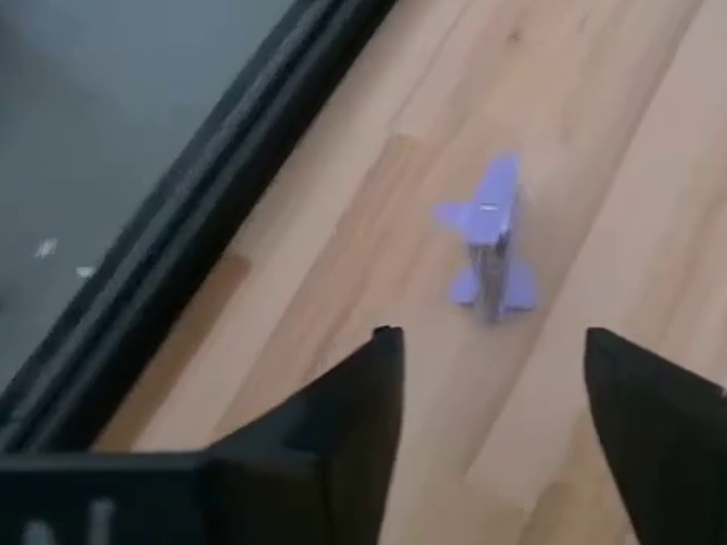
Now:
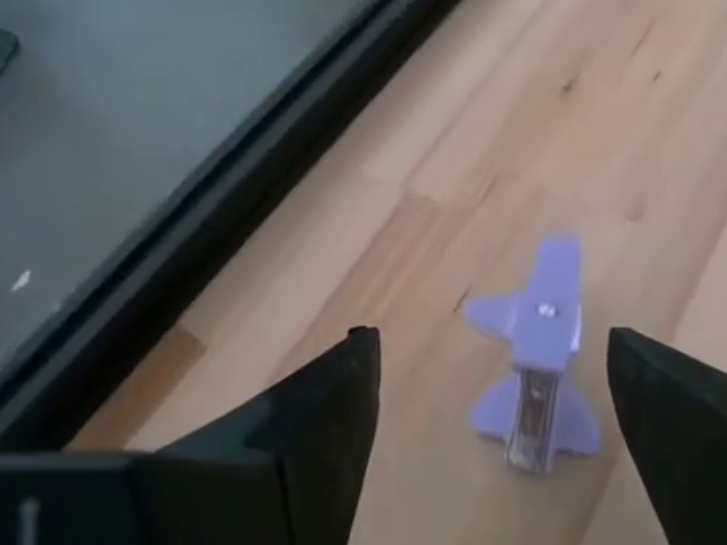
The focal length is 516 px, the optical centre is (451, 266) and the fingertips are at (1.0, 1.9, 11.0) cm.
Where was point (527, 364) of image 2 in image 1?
[475, 245]
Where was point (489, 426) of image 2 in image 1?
[463, 298]
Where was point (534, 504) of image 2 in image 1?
[491, 350]
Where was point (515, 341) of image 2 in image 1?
[468, 231]
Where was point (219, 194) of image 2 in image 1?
[241, 158]
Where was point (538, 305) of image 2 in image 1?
[483, 205]
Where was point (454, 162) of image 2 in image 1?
[428, 106]
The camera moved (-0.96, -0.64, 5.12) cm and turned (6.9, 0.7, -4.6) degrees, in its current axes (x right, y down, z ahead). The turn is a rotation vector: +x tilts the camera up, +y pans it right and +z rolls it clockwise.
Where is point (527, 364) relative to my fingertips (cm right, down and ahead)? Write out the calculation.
Match in image 1: (475, 245)
Lens distortion: small
With the camera's turn undone = (475, 245) rotated by (-6.9, -0.7, 4.6) degrees = (468, 309)
Disparity in x = 468 − 527 = -59 px
Pixels from centre = 468 − 451 = 17 px
Depth = (focal length × move right − pixels from centre × move ahead) ÷ disparity = (516 × (-0.96) − 17 × 5.12) ÷ (-59) = (-495.36 − 87.04) ÷ (-59) = -582.4 ÷ (-59) = 9.9 cm
Right of the camera = (x − centre x) × depth ÷ focal length = (527 − 451) × 9.9 ÷ 516 = 1.5 cm
Down from the camera = (y − centre y) × depth ÷ focal length = (364 − 266) × 9.9 ÷ 516 = 1.9 cm
Offset = (right, down, depth) − fingertips = (1.5, 1.9, 9.9) − (1.0, 1.9, 11.0) = (0.5, 0.0, -1.1) cm
Between the fingers? yes
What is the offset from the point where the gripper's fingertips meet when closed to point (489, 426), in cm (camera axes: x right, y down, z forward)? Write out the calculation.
Match in image 1: (463, 298)
Lens distortion: small
With the camera's turn undone = (463, 298) rotated by (-6.9, -0.7, 4.6) degrees = (452, 362)
Disparity in y = 362 − 426 = -64 px
Pixels from centre = 362 − 266 = 96 px
Depth = (focal length × move down − pixels from centre × move ahead) ÷ disparity = (516 × (-0.64) − 96 × 5.12) ÷ (-64) = (-330.24 − 491.52) ÷ (-64) = -821.76 ÷ (-64) = 12.8 cm
Right of the camera = (x − centre x) × depth ÷ focal length = (489 − 451) × 12.8 ÷ 516 = 0.9 cm
Down from the camera = (y − centre y) × depth ÷ focal length = (426 − 266) × 12.8 ÷ 516 = 4.0 cm
Offset = (right, down, depth) − fingertips = (0.9, 4.0, 12.8) − (1.0, 1.9, 11.0) = (-0.1, 2.1, 1.8) cm
Between the fingers? no
